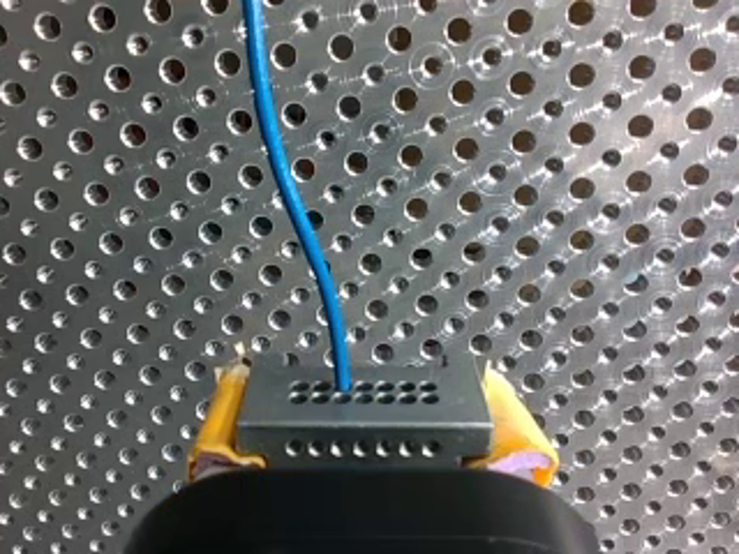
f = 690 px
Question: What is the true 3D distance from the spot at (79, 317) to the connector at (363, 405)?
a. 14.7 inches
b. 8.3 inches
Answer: b.

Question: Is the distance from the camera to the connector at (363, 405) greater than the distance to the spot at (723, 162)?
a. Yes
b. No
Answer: b.

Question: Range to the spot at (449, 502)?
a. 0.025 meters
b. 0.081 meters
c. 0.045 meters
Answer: b.

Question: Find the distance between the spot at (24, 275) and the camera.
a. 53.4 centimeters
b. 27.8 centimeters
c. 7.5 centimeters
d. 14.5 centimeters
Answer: b.

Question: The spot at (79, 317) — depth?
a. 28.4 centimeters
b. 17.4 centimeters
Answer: a.

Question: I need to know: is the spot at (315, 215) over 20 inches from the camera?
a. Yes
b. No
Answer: b.

